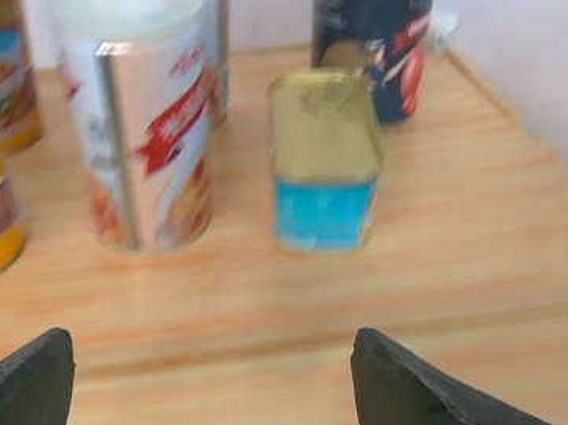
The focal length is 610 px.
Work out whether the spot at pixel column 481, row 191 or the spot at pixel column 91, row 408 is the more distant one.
The spot at pixel column 481, row 191 is farther.

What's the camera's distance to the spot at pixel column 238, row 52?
Somewhere near 0.505 m.

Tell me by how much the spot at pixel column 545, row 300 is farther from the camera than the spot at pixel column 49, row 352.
About 0.170 m.

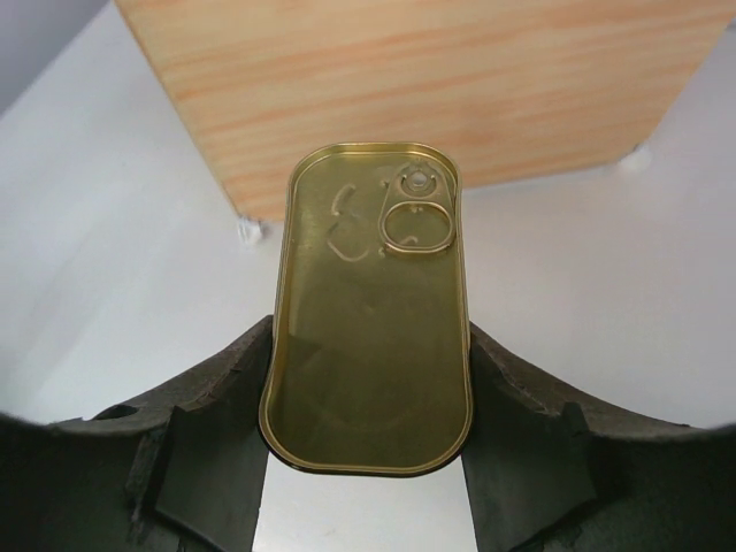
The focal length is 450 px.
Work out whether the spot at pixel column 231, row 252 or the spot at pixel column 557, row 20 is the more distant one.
The spot at pixel column 231, row 252 is farther.

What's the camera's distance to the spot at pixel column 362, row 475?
Somewhere near 0.108 m.

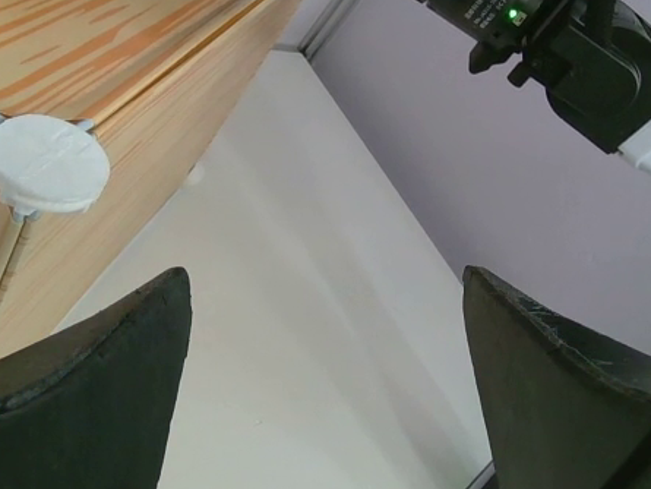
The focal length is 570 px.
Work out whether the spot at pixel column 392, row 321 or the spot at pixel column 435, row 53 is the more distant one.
The spot at pixel column 435, row 53 is farther.

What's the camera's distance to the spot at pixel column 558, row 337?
Somewhere near 0.095 m.

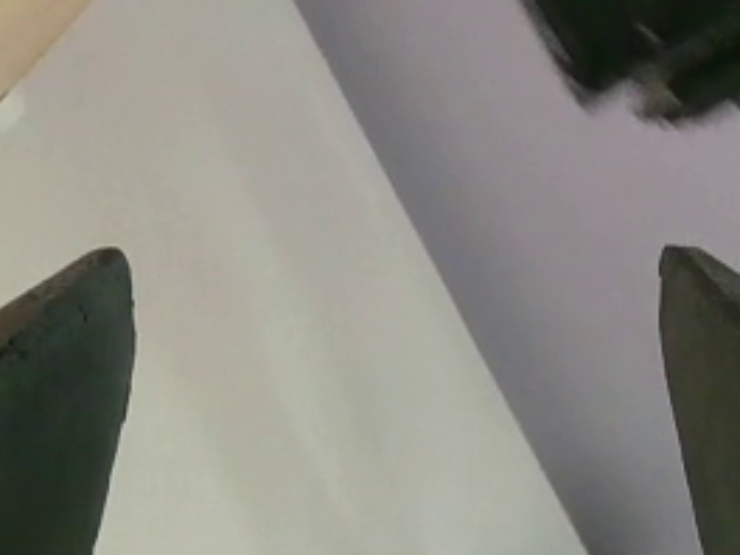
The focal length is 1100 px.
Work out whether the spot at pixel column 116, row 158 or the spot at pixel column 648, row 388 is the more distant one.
The spot at pixel column 648, row 388 is farther.

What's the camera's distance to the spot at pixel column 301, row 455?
Somewhere near 0.730 m.

